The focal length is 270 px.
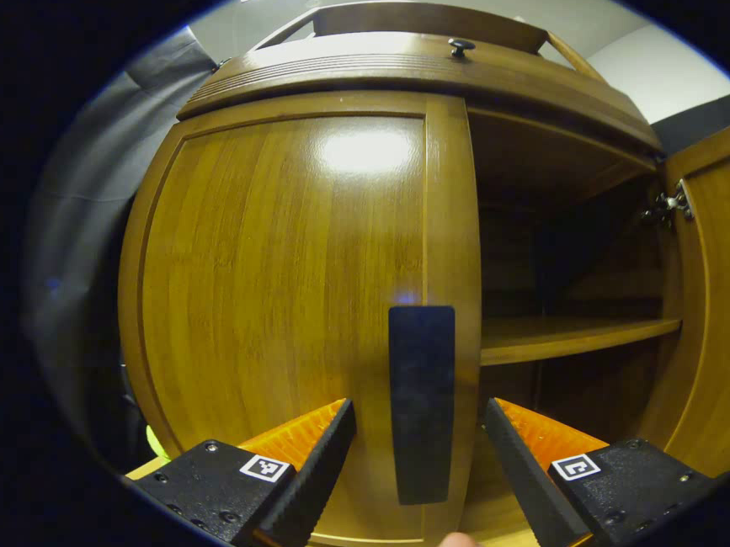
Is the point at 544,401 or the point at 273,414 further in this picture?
the point at 544,401

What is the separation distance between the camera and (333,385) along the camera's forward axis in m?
0.133

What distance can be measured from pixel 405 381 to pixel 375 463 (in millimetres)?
72

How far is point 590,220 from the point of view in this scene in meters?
0.289

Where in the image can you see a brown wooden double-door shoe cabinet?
(421, 69)

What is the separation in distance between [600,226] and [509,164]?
186 mm

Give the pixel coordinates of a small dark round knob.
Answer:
[460,45]

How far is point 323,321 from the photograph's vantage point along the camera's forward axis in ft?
0.449

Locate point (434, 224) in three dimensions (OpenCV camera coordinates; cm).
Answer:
(3.6, -3.0, 13.6)

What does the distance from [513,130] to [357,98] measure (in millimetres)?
136

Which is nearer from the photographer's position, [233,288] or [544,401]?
[233,288]

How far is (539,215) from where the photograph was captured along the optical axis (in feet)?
1.338

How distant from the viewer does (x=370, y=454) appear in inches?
4.97

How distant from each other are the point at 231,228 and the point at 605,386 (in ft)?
1.580

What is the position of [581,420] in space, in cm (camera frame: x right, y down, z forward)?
(33.9, 27.9, 26.9)

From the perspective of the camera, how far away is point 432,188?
139 mm

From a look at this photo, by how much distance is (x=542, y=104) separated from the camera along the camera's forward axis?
5.59 inches

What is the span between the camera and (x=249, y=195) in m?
0.146

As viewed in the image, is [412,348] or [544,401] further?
[544,401]
